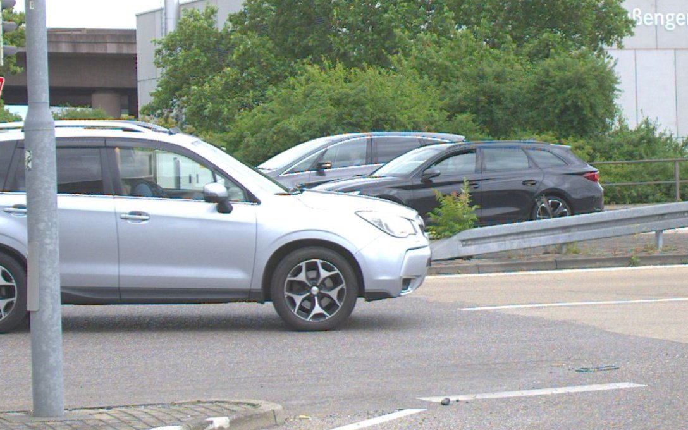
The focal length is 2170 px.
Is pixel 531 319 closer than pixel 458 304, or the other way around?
pixel 531 319

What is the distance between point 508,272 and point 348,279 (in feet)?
24.9

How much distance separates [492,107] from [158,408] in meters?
41.4

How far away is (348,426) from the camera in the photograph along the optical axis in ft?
39.1

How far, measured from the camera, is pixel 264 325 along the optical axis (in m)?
17.4

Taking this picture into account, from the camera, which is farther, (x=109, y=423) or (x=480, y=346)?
(x=480, y=346)

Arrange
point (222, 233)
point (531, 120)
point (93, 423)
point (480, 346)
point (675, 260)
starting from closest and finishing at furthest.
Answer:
point (93, 423)
point (480, 346)
point (222, 233)
point (675, 260)
point (531, 120)

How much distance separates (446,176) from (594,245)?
5.50 metres

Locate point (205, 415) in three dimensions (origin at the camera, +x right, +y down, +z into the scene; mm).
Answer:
(-751, 1073, 11720)

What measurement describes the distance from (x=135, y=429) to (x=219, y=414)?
39.0 inches

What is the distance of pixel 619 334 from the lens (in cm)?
1731

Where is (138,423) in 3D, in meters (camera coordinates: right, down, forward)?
(-1.06, 1.07, 11.15)

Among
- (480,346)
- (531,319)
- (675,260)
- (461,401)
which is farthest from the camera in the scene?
(675,260)

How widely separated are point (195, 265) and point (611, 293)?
5.62 metres

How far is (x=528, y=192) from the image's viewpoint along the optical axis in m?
31.6

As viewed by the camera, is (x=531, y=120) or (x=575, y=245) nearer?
(x=575, y=245)

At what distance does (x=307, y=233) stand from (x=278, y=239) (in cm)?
24

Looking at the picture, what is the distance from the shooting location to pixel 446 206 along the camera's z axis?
3117 cm

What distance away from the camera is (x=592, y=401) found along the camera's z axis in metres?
12.9

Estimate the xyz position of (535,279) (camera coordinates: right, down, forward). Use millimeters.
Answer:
(2104, 703, 23845)

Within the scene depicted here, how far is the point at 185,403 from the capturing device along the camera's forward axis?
13142mm

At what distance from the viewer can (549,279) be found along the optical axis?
23.8 meters

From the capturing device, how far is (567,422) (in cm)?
1200
